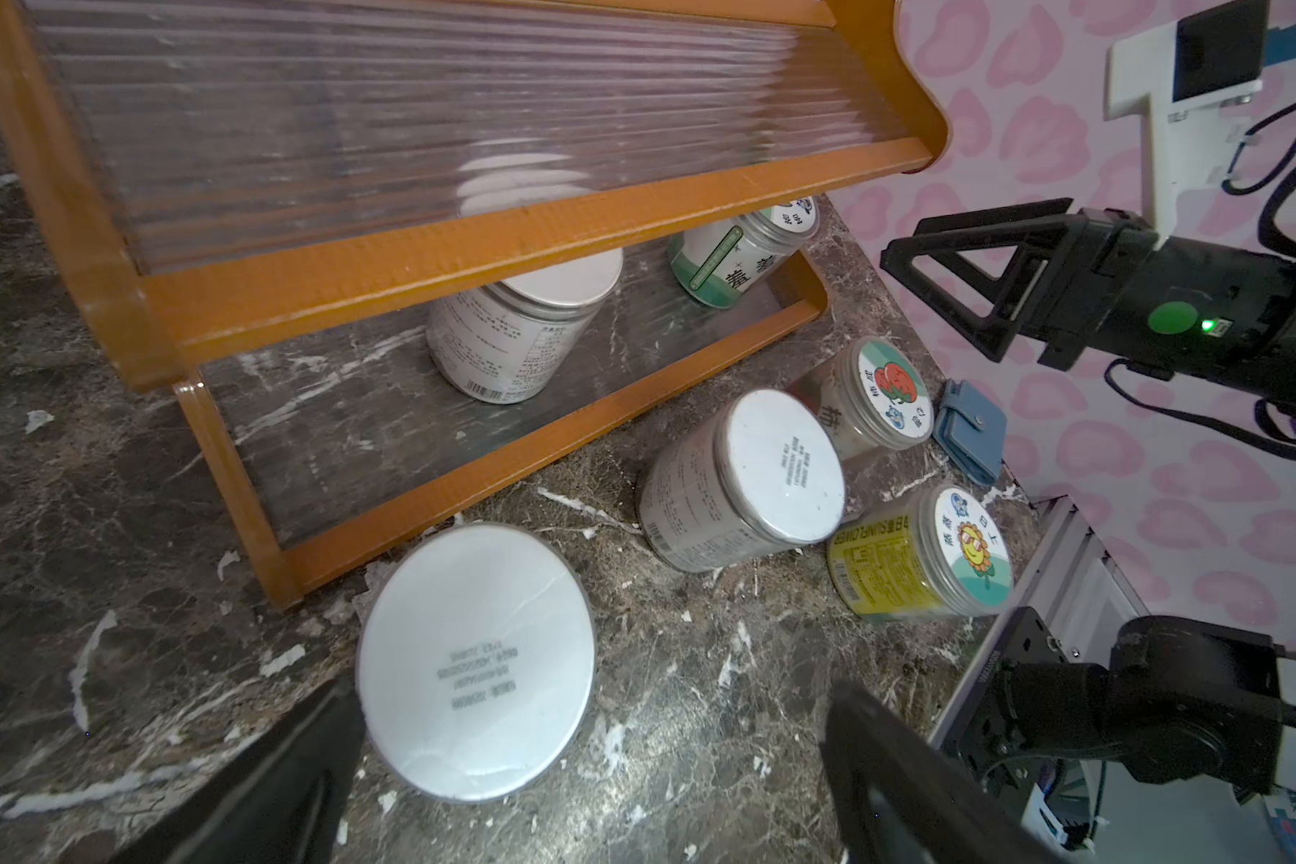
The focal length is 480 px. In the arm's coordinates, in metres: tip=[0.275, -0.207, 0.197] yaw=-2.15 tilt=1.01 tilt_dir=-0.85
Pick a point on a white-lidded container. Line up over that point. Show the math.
White-lidded container: pixel (477, 640)
Going straight down, the gripper lands at: (490, 704)
Offset right in the picture ≈ -0.007 m
Offset up in the picture ≈ 0.019 m
Picture right, in the arm's axes = (cos(yaw), sin(yaw)) = (cos(-2.15), sin(-2.15)) = (-0.547, -0.837)
Picture up, in the arm's axes = (-sin(yaw), cos(yaw)) = (0.837, -0.547)
Move = offset right × picture right + offset up × picture up = -0.007 × (-0.547, -0.837) + 0.019 × (0.837, -0.547) = (0.020, -0.005) m
Target = tip + move = (0.275, -0.207) + (0.020, -0.005) = (0.295, -0.212) m
Length of the move = √(0.020² + (-0.005)²) = 0.021 m
Lined up before the move (within 0.02 m)? 0.021 ≥ 0.02, so no
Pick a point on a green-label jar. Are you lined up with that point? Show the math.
Green-label jar: pixel (722, 256)
Going straight down, the gripper lands at: (490, 704)
Offset right in the picture ≈ 0.163 m
Offset up in the picture ≈ 0.290 m
Picture right, in the arm's axes = (cos(yaw), sin(yaw)) = (cos(-2.15), sin(-2.15)) = (-0.547, -0.837)
Picture up, in the arm's axes = (-sin(yaw), cos(yaw)) = (0.837, -0.547)
Move = offset right × picture right + offset up × picture up = 0.163 × (-0.547, -0.837) + 0.290 × (0.837, -0.547) = (0.154, -0.295) m
Target = tip + move = (0.275, -0.207) + (0.154, -0.295) = (0.429, -0.502) m
Length of the move = √(0.154² + (-0.295)²) = 0.333 m
Lined up (within 0.02 m)? 0.333 ≥ 0.02, so no
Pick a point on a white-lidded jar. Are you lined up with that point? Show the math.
White-lidded jar: pixel (741, 493)
Going straight down, the gripper lands at: (490, 704)
Offset right in the picture ≈ 0.121 m
Offset up in the picture ≈ 0.090 m
Picture right, in the arm's axes = (cos(yaw), sin(yaw)) = (cos(-2.15), sin(-2.15)) = (-0.547, -0.837)
Picture up, in the arm's axes = (-sin(yaw), cos(yaw)) = (0.837, -0.547)
Move = offset right × picture right + offset up × picture up = 0.121 × (-0.547, -0.837) + 0.090 × (0.837, -0.547) = (0.009, -0.151) m
Target = tip + move = (0.275, -0.207) + (0.009, -0.151) = (0.284, -0.358) m
Length of the move = √(0.009² + (-0.151)²) = 0.151 m
Lined up (within 0.02 m)? 0.151 ≥ 0.02, so no
